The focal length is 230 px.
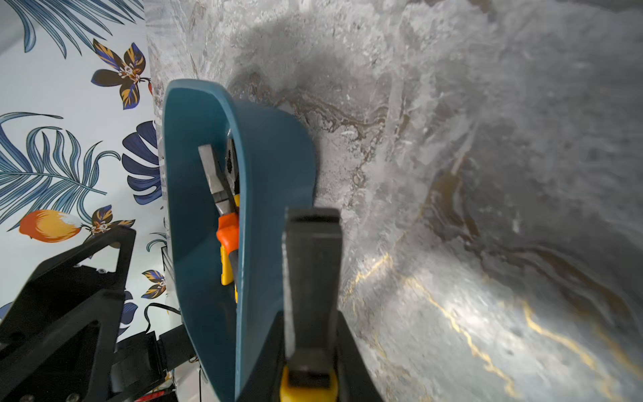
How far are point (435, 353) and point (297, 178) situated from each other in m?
0.119

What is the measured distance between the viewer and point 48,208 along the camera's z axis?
494 mm

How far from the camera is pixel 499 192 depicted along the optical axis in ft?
0.301

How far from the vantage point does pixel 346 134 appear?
142 millimetres

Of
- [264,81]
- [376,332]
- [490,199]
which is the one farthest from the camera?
[264,81]

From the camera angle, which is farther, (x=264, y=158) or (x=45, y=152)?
(x=45, y=152)

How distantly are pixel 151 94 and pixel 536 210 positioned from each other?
0.722 meters

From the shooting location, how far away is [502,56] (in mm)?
86

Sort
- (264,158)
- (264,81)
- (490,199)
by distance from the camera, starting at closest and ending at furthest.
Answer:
(490,199)
(264,158)
(264,81)

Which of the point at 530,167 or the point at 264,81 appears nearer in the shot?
the point at 530,167

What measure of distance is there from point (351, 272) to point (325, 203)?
48 millimetres

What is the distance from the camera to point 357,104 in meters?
0.133

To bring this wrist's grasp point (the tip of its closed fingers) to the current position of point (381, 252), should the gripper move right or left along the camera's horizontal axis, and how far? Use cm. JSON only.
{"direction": "right", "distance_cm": 4.1}

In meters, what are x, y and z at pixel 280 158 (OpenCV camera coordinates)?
(-0.018, -0.021, 0.133)

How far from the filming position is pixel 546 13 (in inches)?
3.02

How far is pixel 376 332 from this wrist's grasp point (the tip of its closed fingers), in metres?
0.072

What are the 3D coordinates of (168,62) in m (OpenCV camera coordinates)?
(-0.245, -0.215, 0.387)

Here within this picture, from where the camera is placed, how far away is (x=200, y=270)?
267 mm

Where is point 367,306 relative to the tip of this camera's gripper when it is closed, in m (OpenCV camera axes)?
(0.036, 0.016, 0.053)

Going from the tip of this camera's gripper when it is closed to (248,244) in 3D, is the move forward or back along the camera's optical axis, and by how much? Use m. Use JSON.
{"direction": "forward", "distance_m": 0.026}

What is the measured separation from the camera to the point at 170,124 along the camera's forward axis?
21.2cm

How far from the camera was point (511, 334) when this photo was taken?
3.74 inches

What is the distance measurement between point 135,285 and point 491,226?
82.4 centimetres

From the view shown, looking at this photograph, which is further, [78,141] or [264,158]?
[78,141]

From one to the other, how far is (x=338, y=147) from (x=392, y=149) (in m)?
0.037

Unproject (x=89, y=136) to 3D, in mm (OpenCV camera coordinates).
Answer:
(-503, -127, 509)

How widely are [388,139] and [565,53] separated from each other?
2.59 inches
